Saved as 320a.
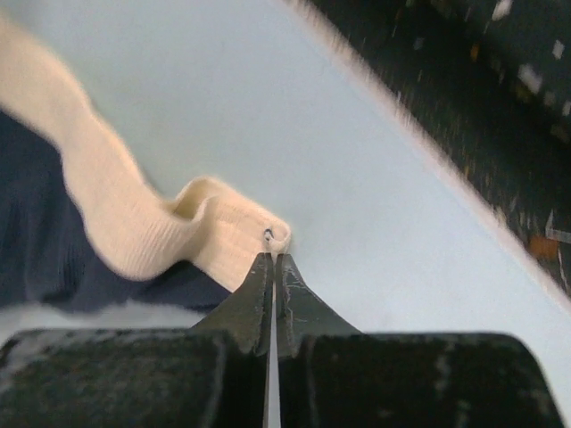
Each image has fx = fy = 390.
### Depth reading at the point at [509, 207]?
121 mm

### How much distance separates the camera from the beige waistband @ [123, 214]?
165 mm

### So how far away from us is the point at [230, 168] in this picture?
157 mm

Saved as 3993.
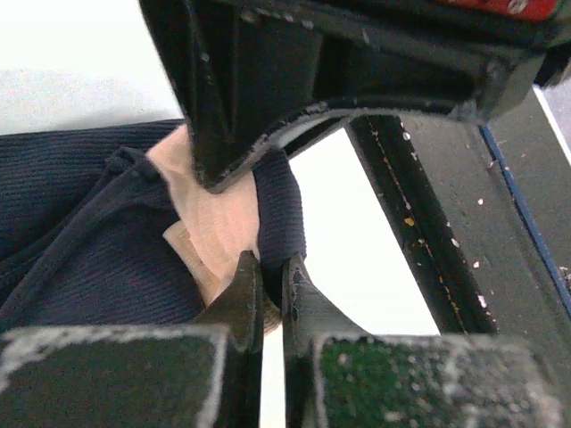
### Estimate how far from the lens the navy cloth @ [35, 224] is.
139 mm

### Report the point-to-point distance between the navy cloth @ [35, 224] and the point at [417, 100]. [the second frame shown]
138 mm

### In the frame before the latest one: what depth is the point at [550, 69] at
103 mm

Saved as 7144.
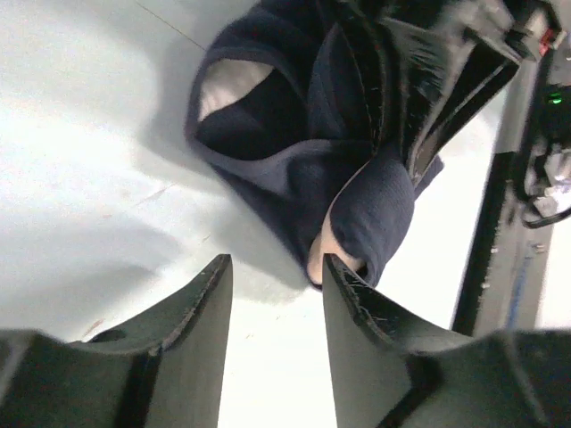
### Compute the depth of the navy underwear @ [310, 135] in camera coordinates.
190 mm

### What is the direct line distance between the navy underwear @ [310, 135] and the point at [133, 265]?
102 mm

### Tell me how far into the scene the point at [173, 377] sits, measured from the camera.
65 mm

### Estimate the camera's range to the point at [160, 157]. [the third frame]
151 mm

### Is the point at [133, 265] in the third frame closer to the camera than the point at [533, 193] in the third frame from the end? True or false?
false

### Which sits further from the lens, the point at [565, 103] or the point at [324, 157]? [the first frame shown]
the point at [324, 157]

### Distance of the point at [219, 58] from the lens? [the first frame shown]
144 mm

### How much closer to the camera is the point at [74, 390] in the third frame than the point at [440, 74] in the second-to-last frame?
24 mm

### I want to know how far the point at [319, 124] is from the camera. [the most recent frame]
184 mm

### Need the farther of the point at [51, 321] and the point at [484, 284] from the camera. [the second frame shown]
the point at [484, 284]

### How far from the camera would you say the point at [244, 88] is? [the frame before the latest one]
108 mm

